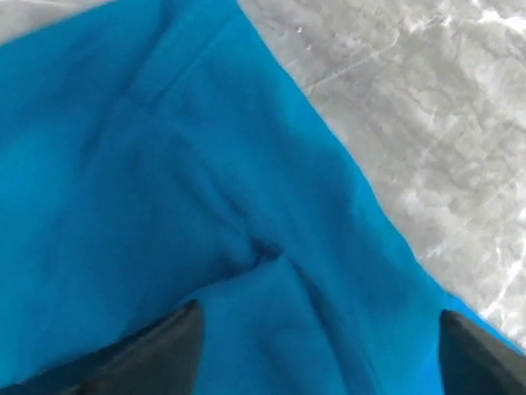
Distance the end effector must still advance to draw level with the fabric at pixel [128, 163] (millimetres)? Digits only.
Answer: 28
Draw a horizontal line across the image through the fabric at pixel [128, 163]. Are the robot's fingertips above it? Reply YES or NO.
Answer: NO
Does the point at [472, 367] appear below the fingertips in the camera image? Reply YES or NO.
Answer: YES
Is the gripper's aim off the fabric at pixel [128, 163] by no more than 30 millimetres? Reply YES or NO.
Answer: NO
